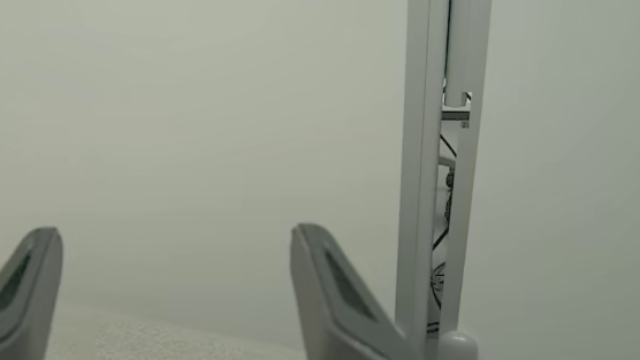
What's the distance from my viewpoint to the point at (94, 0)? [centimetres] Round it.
62 cm
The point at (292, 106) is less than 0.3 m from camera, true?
Nope
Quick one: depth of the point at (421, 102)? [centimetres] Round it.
60 cm
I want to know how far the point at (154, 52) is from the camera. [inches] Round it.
25 in
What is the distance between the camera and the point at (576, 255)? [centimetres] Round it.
61 cm
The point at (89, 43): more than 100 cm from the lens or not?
Nope
